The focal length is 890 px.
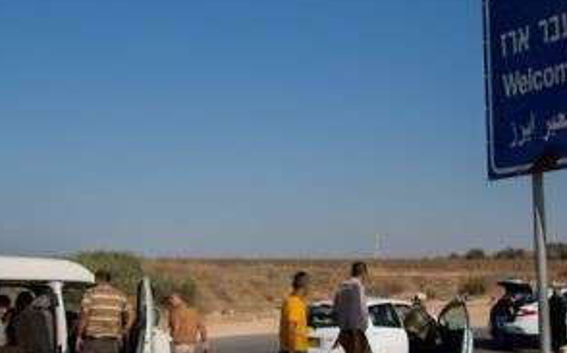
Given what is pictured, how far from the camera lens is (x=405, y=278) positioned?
65.1 m

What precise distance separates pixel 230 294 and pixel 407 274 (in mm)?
26484

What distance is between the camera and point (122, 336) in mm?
10733

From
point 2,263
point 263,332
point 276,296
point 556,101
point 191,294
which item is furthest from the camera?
point 276,296

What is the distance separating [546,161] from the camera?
794cm

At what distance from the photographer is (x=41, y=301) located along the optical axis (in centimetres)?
1141

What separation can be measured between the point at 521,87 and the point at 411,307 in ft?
25.3

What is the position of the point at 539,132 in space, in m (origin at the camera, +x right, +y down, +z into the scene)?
(2.35, -0.41, 8.08)

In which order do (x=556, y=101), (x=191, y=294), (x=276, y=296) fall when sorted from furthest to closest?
(x=276, y=296), (x=191, y=294), (x=556, y=101)

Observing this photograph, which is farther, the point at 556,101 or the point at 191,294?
the point at 191,294

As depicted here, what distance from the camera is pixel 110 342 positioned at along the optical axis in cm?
1054

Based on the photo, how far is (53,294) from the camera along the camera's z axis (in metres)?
10.9

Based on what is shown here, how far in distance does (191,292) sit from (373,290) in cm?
1440

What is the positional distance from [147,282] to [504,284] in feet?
43.4

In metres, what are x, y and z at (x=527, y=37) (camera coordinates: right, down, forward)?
(2.32, -1.32, 8.35)

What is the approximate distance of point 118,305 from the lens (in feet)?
35.1

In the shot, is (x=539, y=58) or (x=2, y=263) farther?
(x=2, y=263)

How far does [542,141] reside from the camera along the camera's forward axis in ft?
26.3

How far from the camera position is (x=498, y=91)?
8.59 m

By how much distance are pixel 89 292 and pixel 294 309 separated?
2.43 metres

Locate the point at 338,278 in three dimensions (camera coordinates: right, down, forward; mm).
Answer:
(4011, 7398, 64690)

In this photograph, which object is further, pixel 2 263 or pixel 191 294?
pixel 191 294

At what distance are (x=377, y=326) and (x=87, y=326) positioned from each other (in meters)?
6.00
